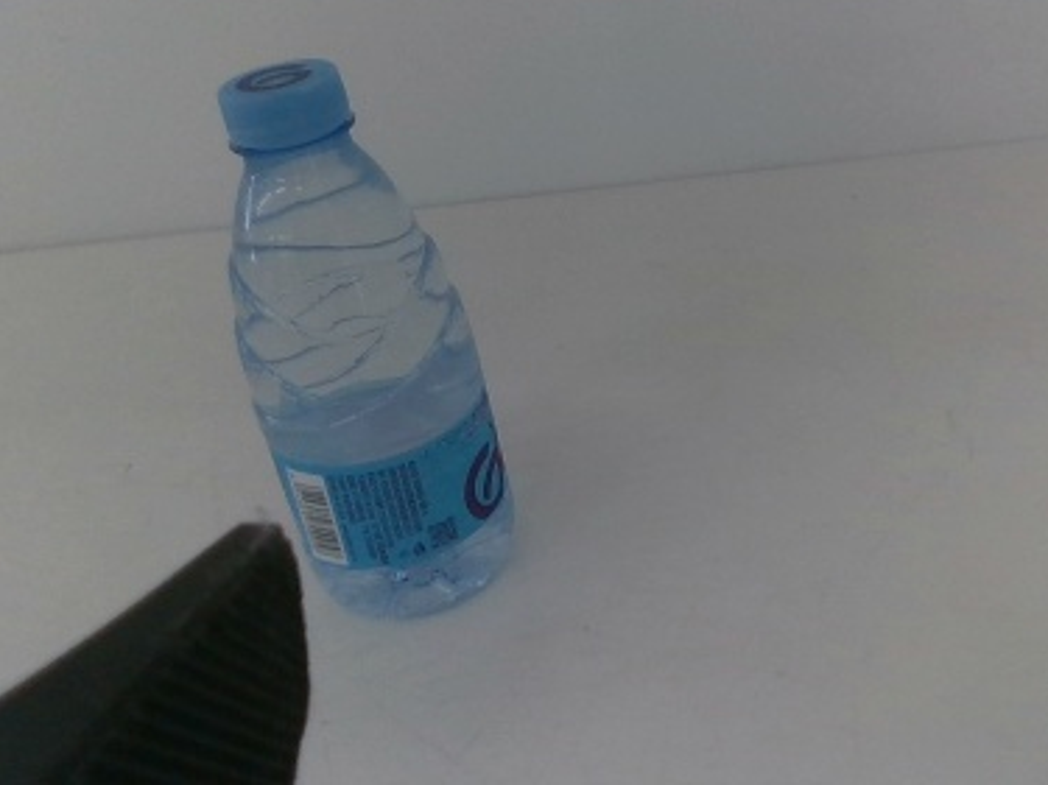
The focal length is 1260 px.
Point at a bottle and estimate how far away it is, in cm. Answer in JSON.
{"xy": [367, 350], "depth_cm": 34.2}
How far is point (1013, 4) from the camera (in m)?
0.594
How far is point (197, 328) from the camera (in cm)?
57.2
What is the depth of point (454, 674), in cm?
36.3
